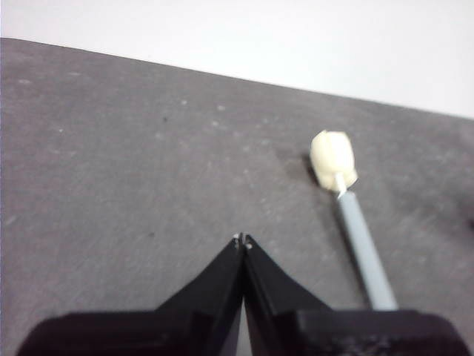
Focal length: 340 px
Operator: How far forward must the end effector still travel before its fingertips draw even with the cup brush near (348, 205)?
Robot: Around 22.5 cm forward.
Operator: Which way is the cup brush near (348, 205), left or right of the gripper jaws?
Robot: My answer: right.
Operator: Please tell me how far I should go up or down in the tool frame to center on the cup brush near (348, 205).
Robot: Shift 8.7 cm down.
